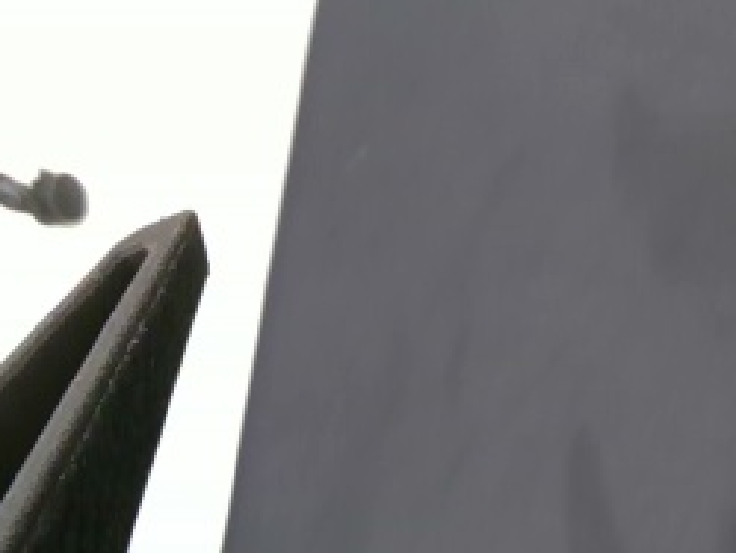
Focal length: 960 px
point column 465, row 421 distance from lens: 365 mm
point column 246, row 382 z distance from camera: 410 mm
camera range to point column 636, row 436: 336 mm
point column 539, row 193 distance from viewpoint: 365 mm
